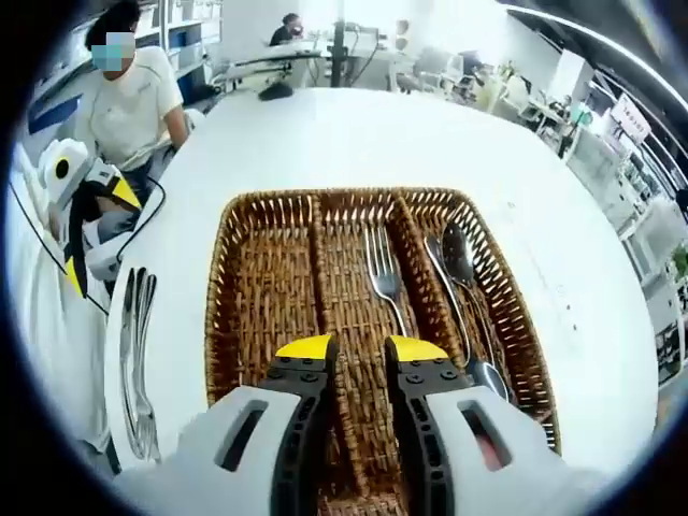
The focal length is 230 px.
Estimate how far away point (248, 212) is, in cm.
20.0
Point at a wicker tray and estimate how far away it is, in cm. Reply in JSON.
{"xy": [290, 280], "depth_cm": 19.7}
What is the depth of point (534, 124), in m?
2.287
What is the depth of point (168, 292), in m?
0.172
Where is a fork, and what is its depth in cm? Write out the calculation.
Pixel: (383, 273)
Opposite edges: (373, 285), (399, 277)
Size in the image = √((399 − 373)² + (285 − 277)²) = 27 px
Real size ≈ 2.6 cm
Depth = focal length × real size / size in the image = 230 × 2.6 / 27 = 22.1 cm
